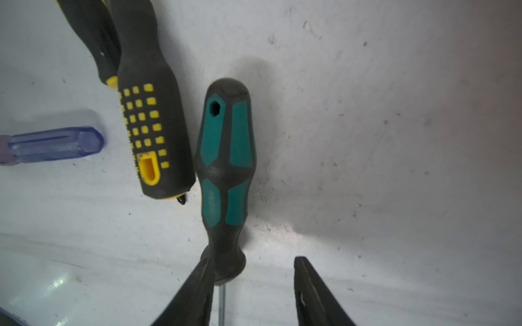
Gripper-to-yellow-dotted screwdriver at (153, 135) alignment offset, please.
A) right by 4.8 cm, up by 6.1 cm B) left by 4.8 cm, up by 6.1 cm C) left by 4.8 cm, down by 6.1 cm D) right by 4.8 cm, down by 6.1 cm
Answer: B
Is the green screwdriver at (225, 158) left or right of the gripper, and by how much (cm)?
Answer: left by 1.3 cm
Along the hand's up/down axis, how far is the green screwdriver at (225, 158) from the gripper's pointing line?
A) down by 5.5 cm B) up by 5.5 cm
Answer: B
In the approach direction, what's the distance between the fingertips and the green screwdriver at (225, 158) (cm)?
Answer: 0.8 cm
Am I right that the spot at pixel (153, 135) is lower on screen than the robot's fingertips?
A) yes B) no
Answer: B
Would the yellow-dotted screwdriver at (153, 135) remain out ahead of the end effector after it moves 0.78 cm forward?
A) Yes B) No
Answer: A
